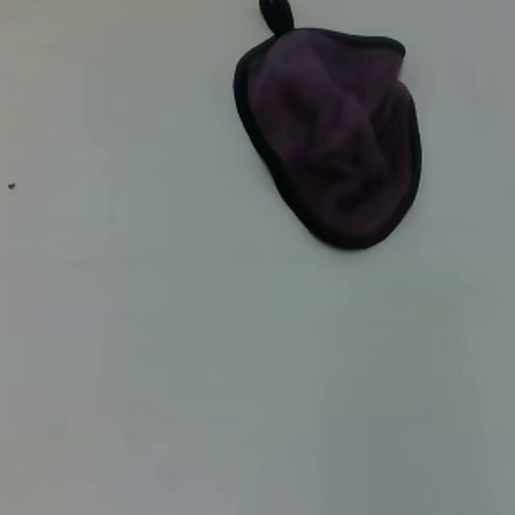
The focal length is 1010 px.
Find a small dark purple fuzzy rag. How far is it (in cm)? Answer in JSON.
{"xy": [324, 108], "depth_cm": 59.2}
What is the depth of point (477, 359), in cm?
54.5
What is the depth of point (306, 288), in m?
0.56
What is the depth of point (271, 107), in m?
0.61
